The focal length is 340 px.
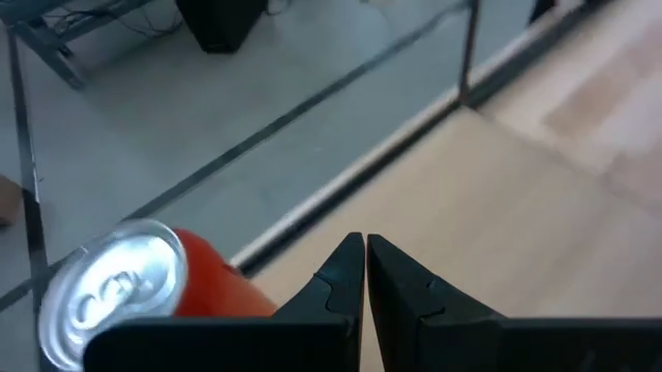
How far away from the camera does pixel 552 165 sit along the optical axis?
25.1 centimetres

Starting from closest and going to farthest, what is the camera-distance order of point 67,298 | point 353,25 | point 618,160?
1. point 67,298
2. point 618,160
3. point 353,25

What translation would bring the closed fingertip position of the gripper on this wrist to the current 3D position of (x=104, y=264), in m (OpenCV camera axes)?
(-0.097, 0.009, 0.016)

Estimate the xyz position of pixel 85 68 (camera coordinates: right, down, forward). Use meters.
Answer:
(-1.774, -0.860, 2.364)

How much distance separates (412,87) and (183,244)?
5.453 ft

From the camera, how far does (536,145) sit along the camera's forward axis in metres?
0.26

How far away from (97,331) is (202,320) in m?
0.10

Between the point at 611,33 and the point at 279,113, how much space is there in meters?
1.48

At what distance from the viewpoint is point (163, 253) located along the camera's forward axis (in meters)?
0.12

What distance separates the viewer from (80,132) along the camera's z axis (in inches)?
76.57

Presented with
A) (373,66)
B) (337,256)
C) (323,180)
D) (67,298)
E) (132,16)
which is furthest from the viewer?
(132,16)

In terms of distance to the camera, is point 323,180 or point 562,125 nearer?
point 562,125

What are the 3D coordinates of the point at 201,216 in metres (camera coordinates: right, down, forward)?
(-0.565, 0.116, 1.423)

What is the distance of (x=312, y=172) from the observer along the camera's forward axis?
1.45 m

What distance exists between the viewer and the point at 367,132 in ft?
4.99

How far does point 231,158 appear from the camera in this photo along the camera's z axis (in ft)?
5.23

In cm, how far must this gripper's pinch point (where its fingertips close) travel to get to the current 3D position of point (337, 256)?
2.6

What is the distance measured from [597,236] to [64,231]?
192.5 centimetres

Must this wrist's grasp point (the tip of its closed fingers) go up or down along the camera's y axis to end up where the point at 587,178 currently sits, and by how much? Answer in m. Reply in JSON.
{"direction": "up", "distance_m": 0.027}

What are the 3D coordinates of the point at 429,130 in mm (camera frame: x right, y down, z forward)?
(88, -54, 307)

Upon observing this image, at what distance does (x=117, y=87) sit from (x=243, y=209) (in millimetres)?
1472

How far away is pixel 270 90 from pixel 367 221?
1733 millimetres

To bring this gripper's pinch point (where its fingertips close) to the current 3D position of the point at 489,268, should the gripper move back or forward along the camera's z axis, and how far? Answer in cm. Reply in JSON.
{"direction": "forward", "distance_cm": 10.7}

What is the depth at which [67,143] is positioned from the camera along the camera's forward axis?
75.05 inches

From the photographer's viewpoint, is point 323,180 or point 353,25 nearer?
point 323,180

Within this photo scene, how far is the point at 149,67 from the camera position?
7.293ft

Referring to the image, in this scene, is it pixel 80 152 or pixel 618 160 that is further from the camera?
pixel 80 152
